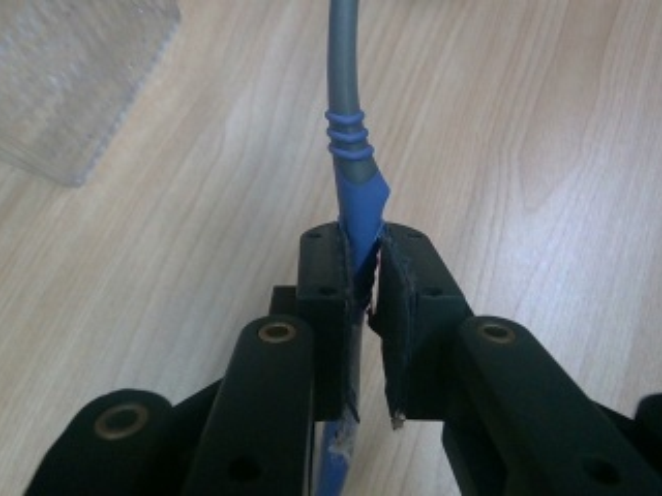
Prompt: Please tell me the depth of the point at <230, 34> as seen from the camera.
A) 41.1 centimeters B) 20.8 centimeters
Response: B) 20.8 centimeters

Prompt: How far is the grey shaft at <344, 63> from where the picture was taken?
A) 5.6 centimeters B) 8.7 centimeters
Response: B) 8.7 centimeters

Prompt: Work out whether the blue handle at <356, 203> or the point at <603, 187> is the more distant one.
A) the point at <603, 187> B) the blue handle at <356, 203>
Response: A) the point at <603, 187>

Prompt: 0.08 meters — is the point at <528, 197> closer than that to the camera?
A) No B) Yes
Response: A) No

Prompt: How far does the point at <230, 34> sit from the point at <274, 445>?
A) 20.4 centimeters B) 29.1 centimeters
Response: A) 20.4 centimeters

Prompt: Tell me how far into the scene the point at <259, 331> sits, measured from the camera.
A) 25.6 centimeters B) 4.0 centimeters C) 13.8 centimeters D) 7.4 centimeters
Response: D) 7.4 centimeters

